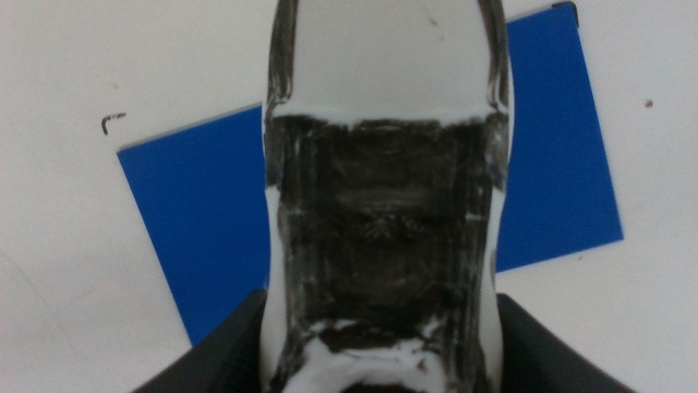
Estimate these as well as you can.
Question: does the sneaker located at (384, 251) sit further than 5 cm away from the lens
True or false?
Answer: true

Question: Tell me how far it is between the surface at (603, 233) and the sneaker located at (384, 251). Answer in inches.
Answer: 6.3

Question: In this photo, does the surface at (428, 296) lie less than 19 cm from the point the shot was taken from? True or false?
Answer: true

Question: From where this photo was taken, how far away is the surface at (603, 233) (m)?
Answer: 0.203

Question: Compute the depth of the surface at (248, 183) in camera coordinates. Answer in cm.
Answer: 20.2

